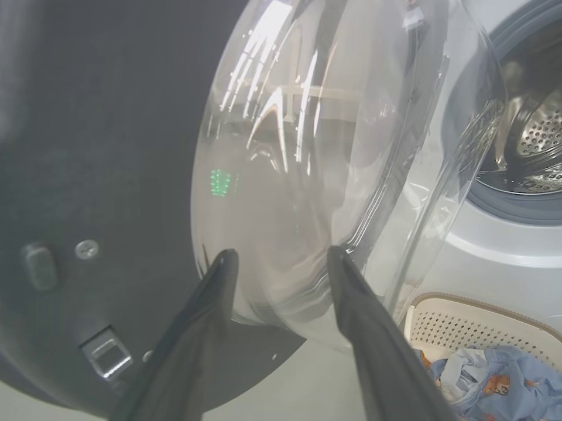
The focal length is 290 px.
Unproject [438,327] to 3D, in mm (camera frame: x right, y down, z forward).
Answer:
(326, 243, 570)

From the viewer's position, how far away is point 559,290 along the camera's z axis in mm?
483

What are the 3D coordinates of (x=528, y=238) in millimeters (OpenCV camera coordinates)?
(431, 49, 474)

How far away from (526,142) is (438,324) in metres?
0.524

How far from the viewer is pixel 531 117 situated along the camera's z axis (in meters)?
0.669

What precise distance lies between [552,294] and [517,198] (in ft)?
0.683

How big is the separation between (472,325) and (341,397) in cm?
29.7

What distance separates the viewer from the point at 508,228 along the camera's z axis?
0.479m

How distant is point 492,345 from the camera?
54.0 centimetres

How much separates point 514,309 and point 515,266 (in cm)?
11.9

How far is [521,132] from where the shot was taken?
0.692 m

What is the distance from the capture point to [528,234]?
1.542 feet

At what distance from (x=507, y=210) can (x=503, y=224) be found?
0.029 m

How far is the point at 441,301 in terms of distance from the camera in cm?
53.9

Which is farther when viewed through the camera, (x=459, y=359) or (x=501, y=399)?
(x=459, y=359)

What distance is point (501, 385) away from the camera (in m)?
0.424

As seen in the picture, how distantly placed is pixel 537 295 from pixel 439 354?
8.54 inches

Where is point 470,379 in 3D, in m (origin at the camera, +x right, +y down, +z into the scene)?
(0.333, 0.297, 0.469)

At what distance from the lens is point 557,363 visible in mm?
460
